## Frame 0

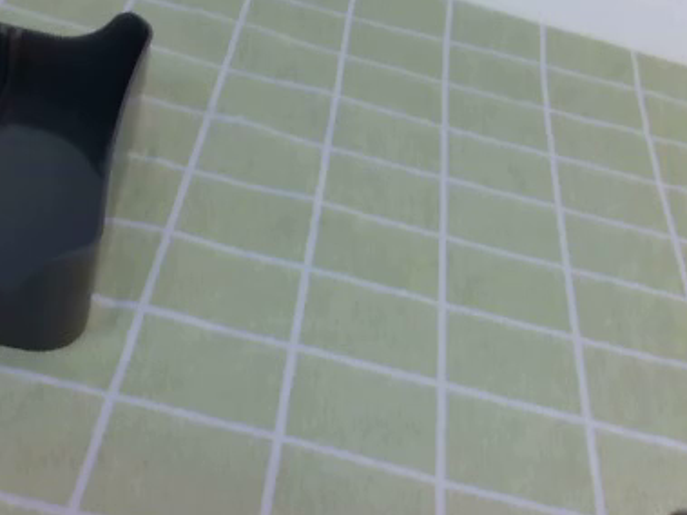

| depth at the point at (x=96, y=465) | 307 millimetres |
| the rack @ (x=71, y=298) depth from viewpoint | 326 millimetres |
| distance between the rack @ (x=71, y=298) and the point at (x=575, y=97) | 317 millimetres |
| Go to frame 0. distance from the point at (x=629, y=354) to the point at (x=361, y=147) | 140 millimetres |
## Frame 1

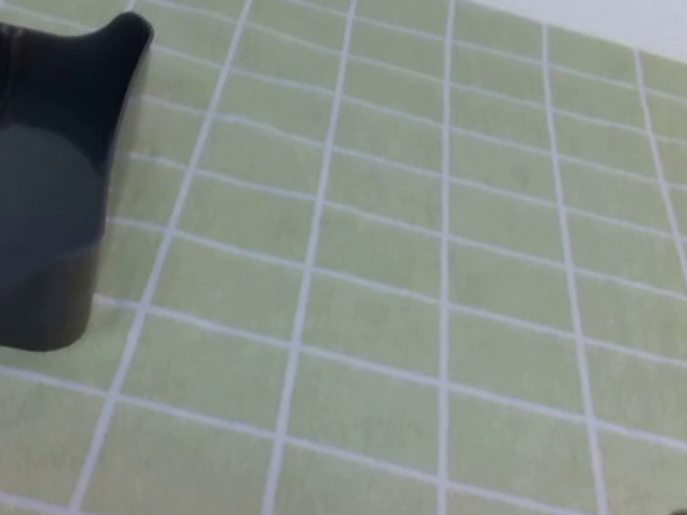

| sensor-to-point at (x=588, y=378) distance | 395 millimetres |
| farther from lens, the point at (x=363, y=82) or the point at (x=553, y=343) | The point at (x=363, y=82) |
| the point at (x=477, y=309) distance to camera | 407 millimetres |
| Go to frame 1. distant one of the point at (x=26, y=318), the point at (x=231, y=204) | The point at (x=231, y=204) |
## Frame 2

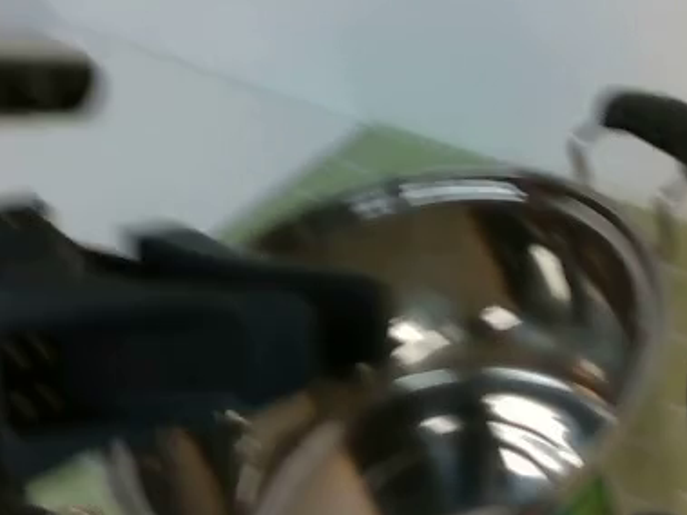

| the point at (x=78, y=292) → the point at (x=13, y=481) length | 45 millimetres |
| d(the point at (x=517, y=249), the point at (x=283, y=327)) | 282 millimetres |
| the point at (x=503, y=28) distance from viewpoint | 667 millimetres |
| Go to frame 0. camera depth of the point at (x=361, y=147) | 469 millimetres |
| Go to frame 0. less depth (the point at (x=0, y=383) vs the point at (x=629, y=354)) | The point at (x=0, y=383) |
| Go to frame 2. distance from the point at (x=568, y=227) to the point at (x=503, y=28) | 213 millimetres |
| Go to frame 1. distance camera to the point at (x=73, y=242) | 377 millimetres |
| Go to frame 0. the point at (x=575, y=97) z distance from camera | 557 millimetres |
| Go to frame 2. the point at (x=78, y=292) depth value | 242 millimetres |
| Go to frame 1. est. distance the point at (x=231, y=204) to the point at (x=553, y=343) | 130 millimetres |
